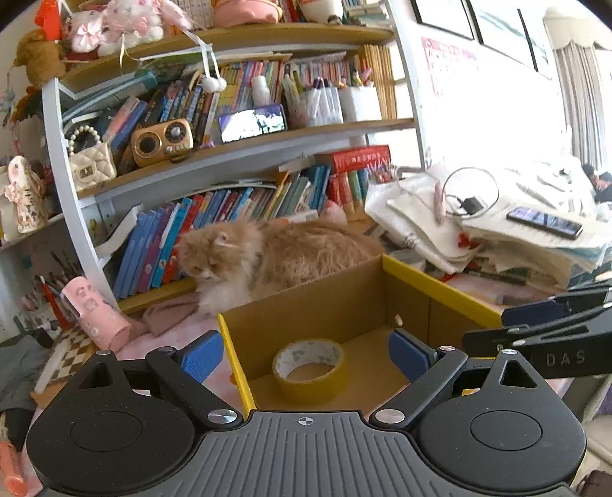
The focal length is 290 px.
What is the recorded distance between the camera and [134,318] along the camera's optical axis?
56.5 cm

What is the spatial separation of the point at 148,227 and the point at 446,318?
2.090 feet

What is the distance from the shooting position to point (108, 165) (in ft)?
1.530

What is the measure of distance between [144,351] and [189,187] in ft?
1.579

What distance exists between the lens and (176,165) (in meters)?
0.539

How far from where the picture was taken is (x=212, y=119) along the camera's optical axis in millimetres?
590

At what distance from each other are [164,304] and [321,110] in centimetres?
57.1

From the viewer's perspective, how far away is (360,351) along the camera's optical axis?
0.385 metres

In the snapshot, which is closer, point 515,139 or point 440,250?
point 440,250

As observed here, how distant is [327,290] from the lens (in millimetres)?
367

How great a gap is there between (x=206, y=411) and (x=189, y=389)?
0.011 meters

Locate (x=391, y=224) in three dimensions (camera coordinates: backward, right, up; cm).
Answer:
(-58.0, 17.6, 8.3)

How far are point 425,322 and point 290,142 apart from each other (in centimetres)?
57.9

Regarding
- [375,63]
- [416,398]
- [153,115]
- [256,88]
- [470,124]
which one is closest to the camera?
[416,398]

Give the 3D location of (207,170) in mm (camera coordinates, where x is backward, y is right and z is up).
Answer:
(-758, -289, 267)

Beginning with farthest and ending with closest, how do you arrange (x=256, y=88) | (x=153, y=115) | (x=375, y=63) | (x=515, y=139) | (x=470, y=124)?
1. (x=515, y=139)
2. (x=470, y=124)
3. (x=375, y=63)
4. (x=256, y=88)
5. (x=153, y=115)

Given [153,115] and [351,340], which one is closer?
[351,340]

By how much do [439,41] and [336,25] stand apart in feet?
2.911

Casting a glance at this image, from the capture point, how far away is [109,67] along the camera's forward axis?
40.1cm

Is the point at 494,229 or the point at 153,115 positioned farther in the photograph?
the point at 153,115

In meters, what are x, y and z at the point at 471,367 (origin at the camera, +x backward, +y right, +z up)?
(-0.082, 0.056, -0.035)

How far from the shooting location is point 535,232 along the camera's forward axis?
15.03 inches

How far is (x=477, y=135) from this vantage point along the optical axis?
124.6 centimetres
